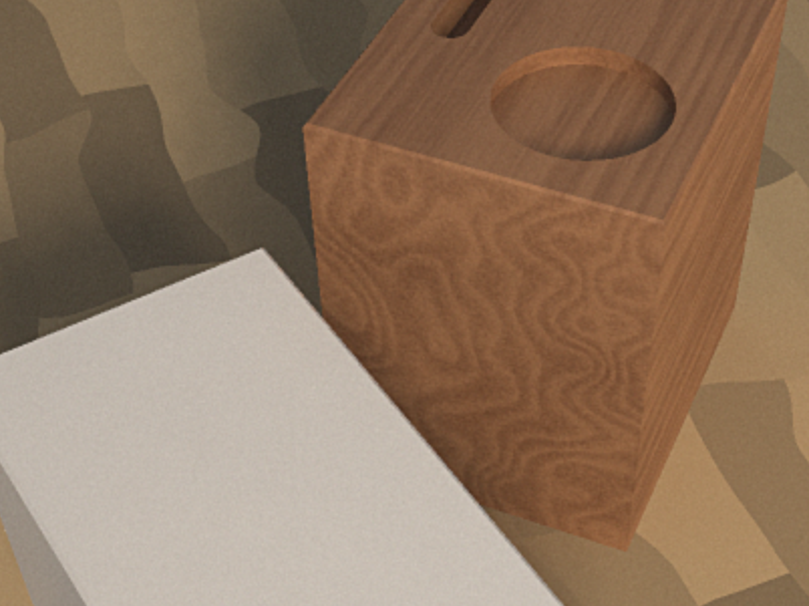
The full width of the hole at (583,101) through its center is 3 cm.
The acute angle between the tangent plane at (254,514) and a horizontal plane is 0 deg.
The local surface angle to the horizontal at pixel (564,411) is 90 deg.
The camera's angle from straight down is 46 deg.
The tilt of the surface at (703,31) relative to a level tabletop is 0 deg.
